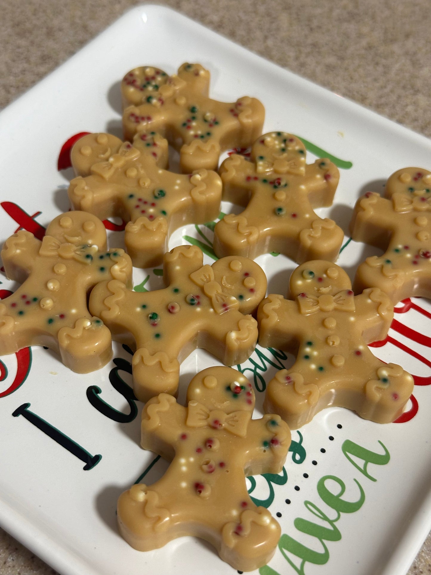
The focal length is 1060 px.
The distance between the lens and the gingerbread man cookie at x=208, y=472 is three hundred thirty-five millimetres.
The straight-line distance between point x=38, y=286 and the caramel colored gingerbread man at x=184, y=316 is fifty-two millimetres.
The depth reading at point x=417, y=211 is three hundred ninety-four millimetres.
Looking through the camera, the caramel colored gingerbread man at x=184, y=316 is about three hundred sixty-three millimetres away.
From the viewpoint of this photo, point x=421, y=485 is three hundred fifty millimetres away.
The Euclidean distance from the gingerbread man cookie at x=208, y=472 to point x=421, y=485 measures seventy-two millimetres.
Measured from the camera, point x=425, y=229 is three hundred eighty-nine millimetres away.
